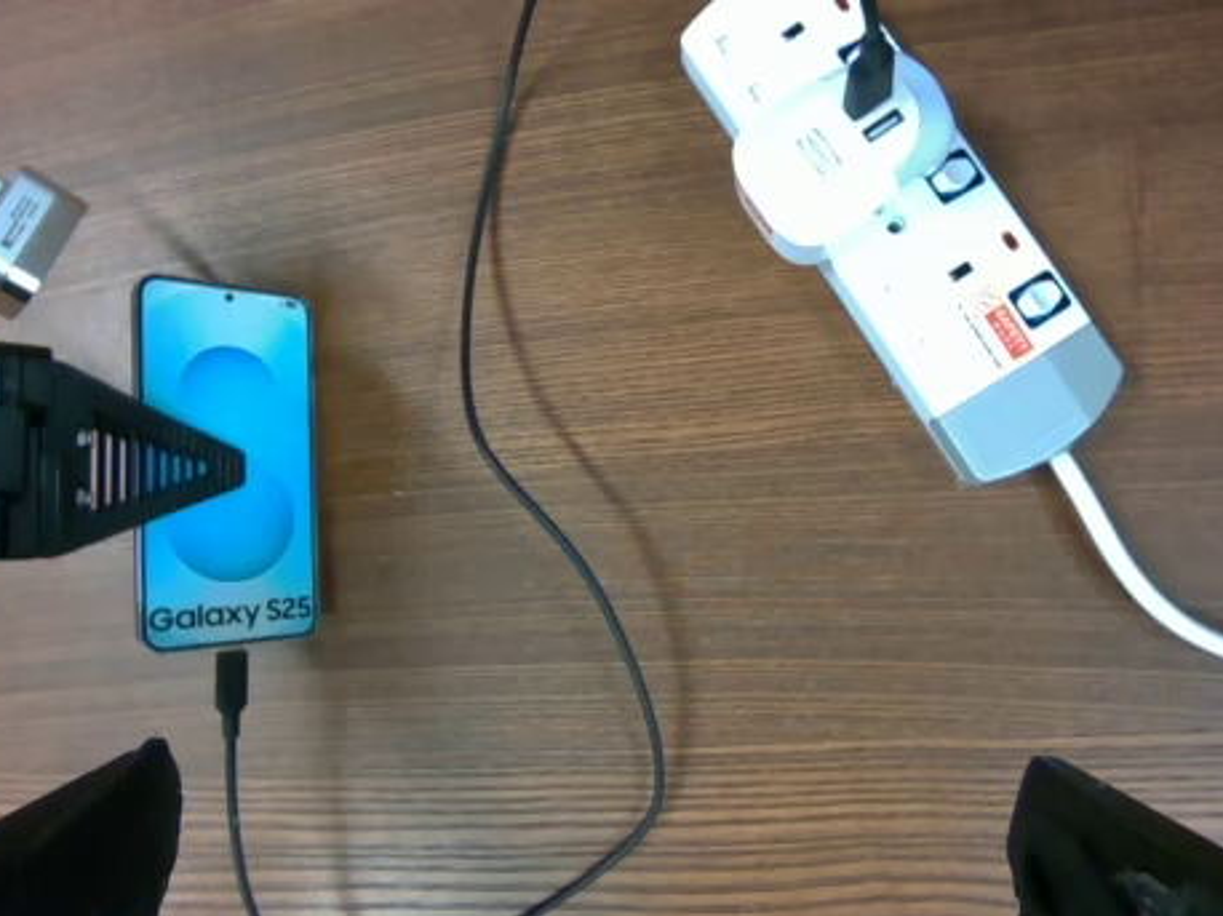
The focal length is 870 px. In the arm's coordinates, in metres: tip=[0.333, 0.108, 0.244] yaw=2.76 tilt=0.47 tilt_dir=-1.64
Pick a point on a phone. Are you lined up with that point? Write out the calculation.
Phone: at (225, 556)
Going straight down, the gripper lands at: (696, 580)
Gap right in the image: about -0.186 m
Gap up in the image: about 0.008 m
Image right, in the arm's axes = (cos(yaw), sin(yaw)) = (cos(2.76), sin(2.76)) = (-0.928, 0.372)
Image up, in the arm's axes = (-sin(yaw), cos(yaw)) = (-0.372, -0.928)
Move = gap right * image right + gap up * image up = -0.186 * (-0.928, 0.372) + 0.008 * (-0.372, -0.928) = (0.170, -0.077) m
New position = tip + move = (0.333, 0.108) + (0.170, -0.077) = (0.503, 0.031) m
Length of the move = sqrt(0.170^2 + (-0.077)^2) = 0.187 m
Lined up (within 0.02 m)? 0.187 >= 0.02, so no
